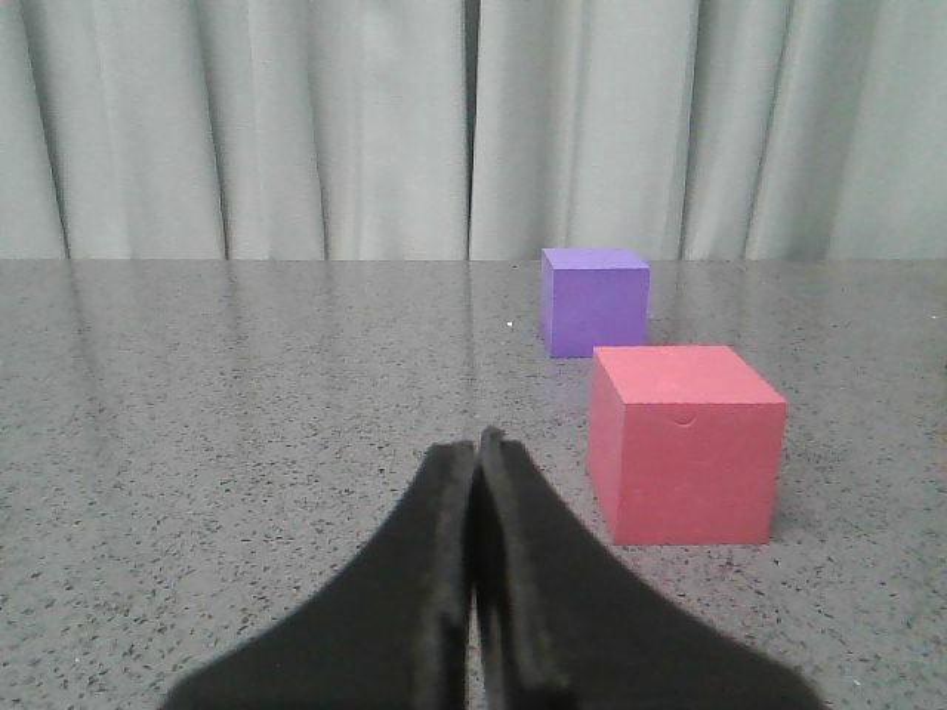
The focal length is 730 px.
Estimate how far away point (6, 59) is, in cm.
62.3
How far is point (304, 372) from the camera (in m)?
0.451
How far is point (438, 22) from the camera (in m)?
0.639
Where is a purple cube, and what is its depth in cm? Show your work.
Pixel: (592, 301)
Endpoints: (540, 303), (648, 303)
Apparent span = 648 − 540 = 108 px
Actual span ≈ 7.0 cm
Distance = focal length × actual span ÷ apparent span = 730 × 7.0 ÷ 108 = 47.3 cm
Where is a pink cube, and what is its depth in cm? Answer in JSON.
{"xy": [684, 441], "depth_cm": 27.4}
